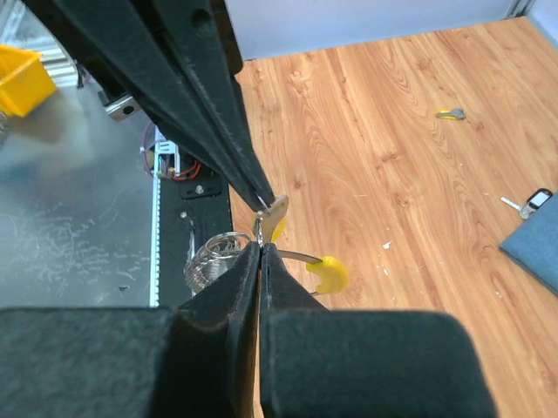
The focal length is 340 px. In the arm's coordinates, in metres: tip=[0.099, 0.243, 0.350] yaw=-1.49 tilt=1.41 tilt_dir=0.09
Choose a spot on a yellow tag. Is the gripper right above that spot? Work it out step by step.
Yellow tag: at (334, 269)
Spot straight below the gripper: (283, 357)
Error right in the picture ≈ 0.037 m
Error up in the picture ≈ 0.008 m
Picture right, in the arm's axes = (cos(yaw), sin(yaw)) = (cos(-1.49), sin(-1.49)) = (0.081, -0.997)
Picture up, in the arm's axes = (-sin(yaw), cos(yaw)) = (0.997, 0.081)
Move = error right × picture right + error up × picture up = 0.037 × (0.081, -0.997) + 0.008 × (0.997, 0.081) = (0.011, -0.036) m
Goal = tip + move = (0.099, 0.243) + (0.011, -0.036) = (0.110, 0.207) m
Length of the move = √(0.011² + (-0.036)²) = 0.038 m
Lined up (within 0.02 m)? 0.038 ≥ 0.02, so no
